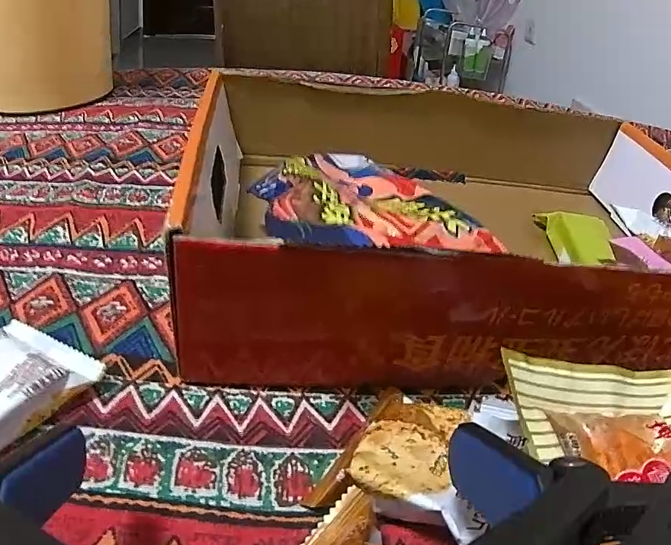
When the spot at pixel (x=124, y=234) and the spot at pixel (x=205, y=264) are compared by distance to the camera, the closer is the spot at pixel (x=205, y=264).
The spot at pixel (x=27, y=321) sits 24.0 centimeters from the camera.
The z-distance from the camera to the spot at pixel (x=17, y=355) is 20.1 centimeters.
